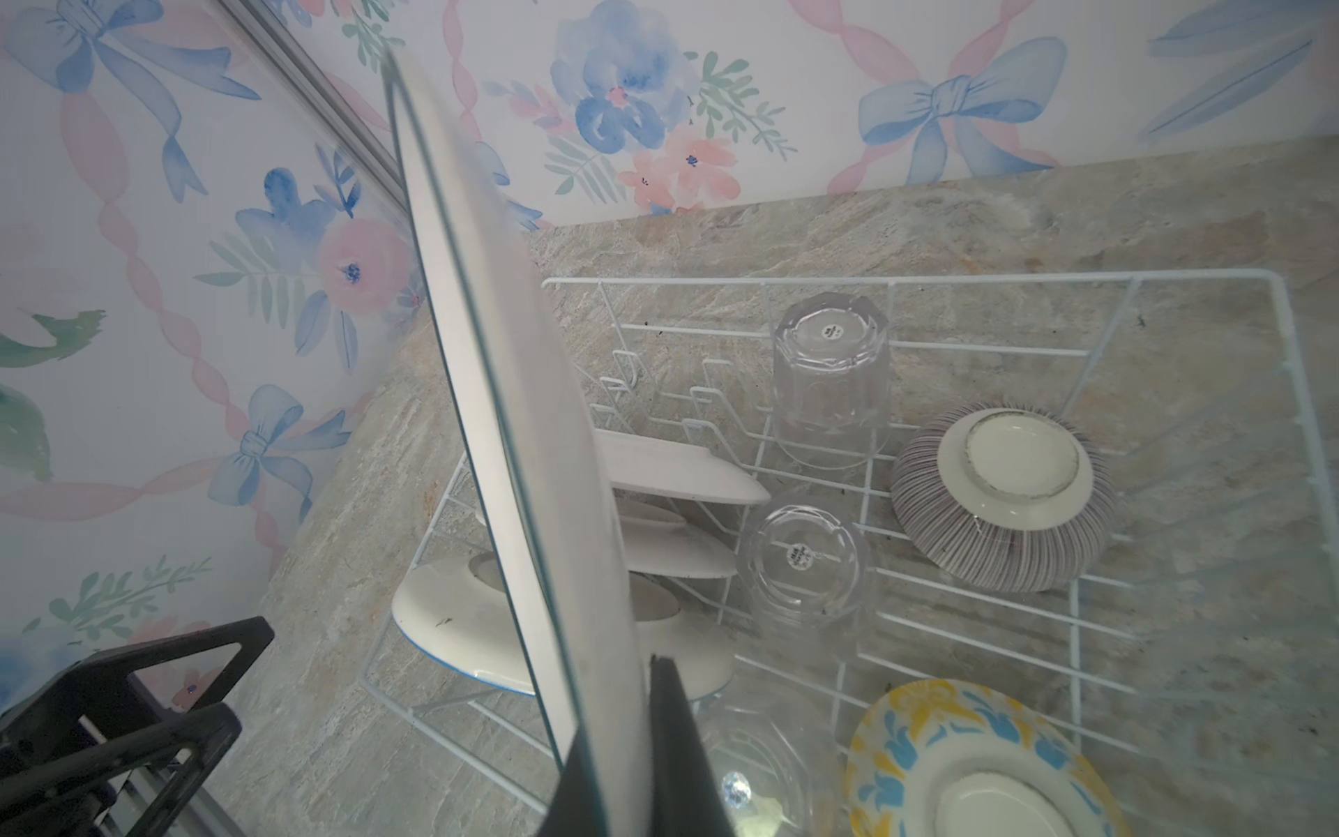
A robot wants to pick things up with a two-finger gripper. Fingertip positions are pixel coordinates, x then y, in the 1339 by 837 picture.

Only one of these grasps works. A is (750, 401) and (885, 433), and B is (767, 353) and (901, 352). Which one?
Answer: B

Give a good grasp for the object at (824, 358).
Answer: [[763, 380], [905, 363]]

